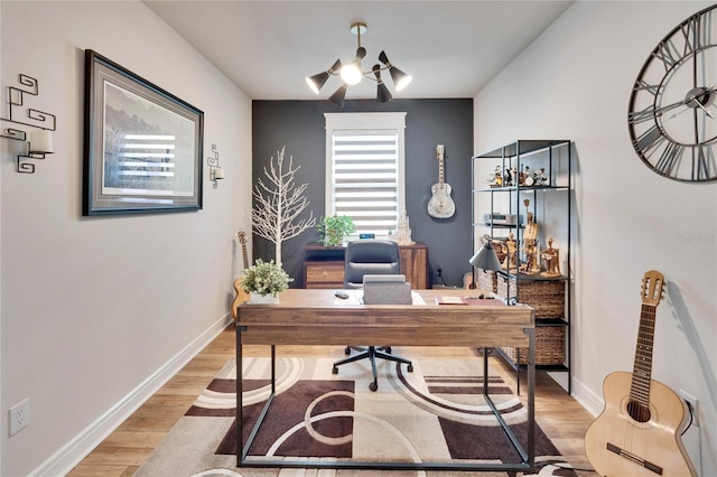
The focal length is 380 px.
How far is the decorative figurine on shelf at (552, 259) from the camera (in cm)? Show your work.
Endpoints: (550, 237), (552, 276)
Physical size ≈ 29.0 cm
Size in pixels = √((552 − 550)² + (276 − 237)²) = 39 px
Depth = focal length × physical size ÷ size in pixels = 380 × 29.0 ÷ 39 = 282.6 cm
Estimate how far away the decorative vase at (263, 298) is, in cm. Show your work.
Endpoints: (249, 298), (279, 299)
Physical size ≈ 16.0 cm
Size in pixels = √((279 − 249)² + (299 − 298)²) = 30 px
Depth = focal length × physical size ÷ size in pixels = 380 × 16.0 ÷ 30 = 202.7 cm
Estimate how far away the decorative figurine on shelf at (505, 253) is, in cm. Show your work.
Endpoints: (502, 237), (513, 270)
Physical size ≈ 29.2 cm
Size in pixels = √((513 − 502)² + (270 − 237)²) = 35 px
Depth = focal length × physical size ÷ size in pixels = 380 × 29.2 ÷ 35 = 317.0 cm
